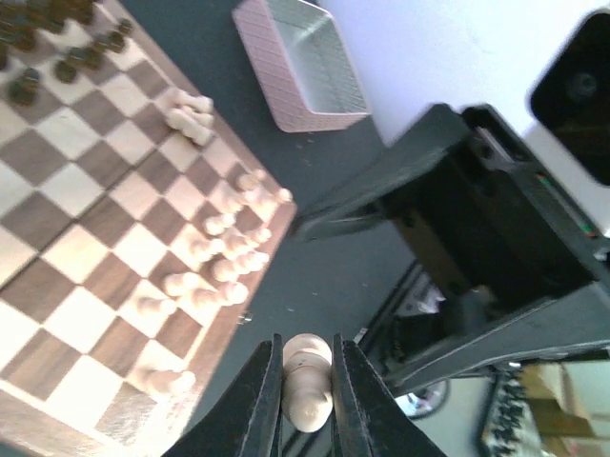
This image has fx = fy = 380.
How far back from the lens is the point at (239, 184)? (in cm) 35.8 cm.
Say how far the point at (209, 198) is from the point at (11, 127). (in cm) 14.4 cm.
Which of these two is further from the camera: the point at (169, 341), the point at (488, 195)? The point at (169, 341).
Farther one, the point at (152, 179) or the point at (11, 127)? The point at (152, 179).
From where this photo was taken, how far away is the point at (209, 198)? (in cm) 32.9 cm.
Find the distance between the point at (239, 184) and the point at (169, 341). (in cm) 15.8 cm.
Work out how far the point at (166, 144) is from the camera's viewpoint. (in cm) 31.1 cm.
